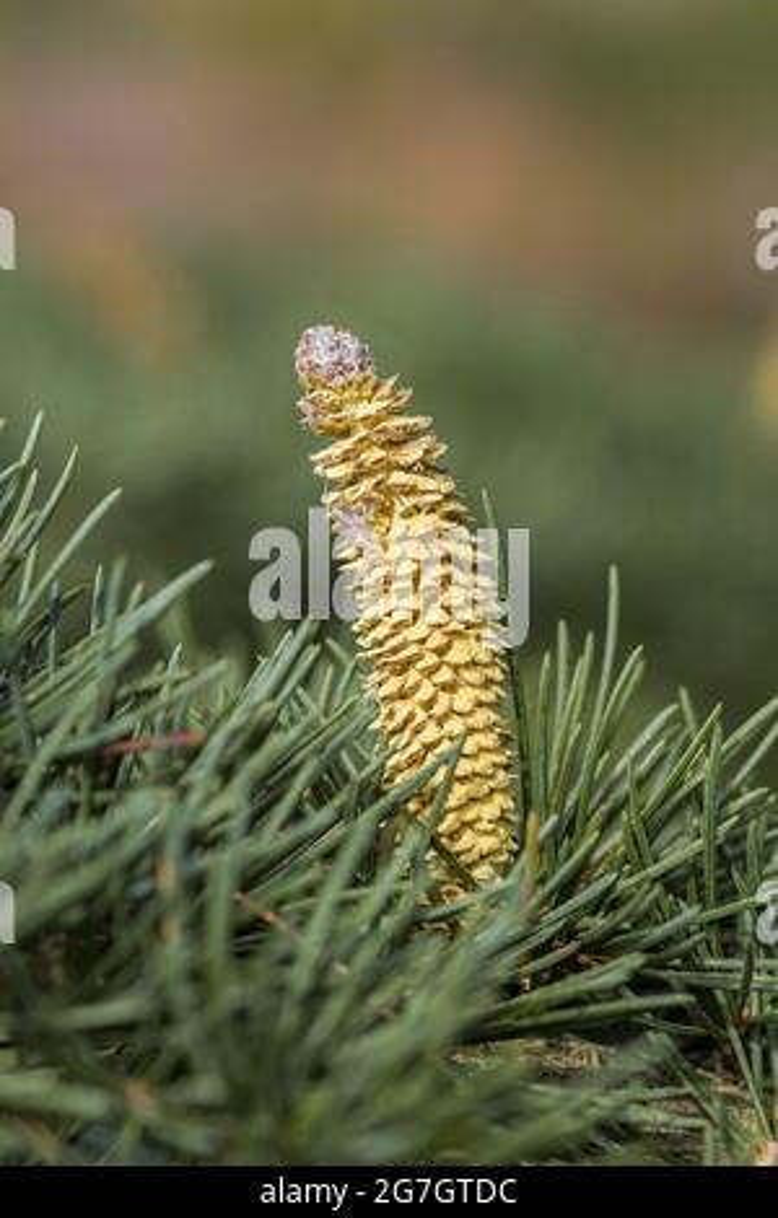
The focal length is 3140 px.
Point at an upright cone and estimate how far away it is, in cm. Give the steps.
Pixel: (416, 597)
Edges: (333, 327), (494, 877)
Size in the image = sqrt((494 - 333)**2 + (877 - 327)**2) = 573 px
Physical size ~ 5.0 cm
Depth = focal length * physical size / size in the image = 3140 * 5.0 / 573 = 27.4 cm
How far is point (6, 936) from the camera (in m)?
0.22
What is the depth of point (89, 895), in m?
0.23
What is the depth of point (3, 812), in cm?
23.3
